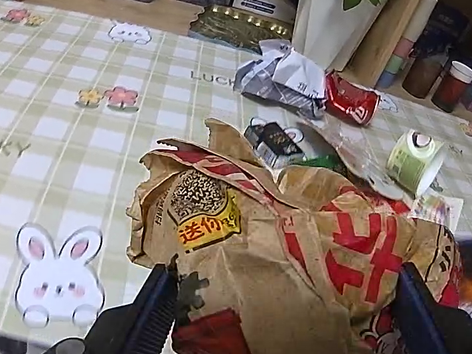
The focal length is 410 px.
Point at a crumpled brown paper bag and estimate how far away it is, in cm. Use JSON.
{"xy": [285, 253], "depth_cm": 10.5}
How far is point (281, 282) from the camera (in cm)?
10.0
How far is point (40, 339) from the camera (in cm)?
23.1
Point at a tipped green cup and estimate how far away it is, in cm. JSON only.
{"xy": [415, 156], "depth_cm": 49.8}
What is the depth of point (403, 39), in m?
0.803
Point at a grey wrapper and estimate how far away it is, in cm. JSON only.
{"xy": [285, 80], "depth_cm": 54.9}
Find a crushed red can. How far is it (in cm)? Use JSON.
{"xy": [352, 103], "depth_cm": 61.1}
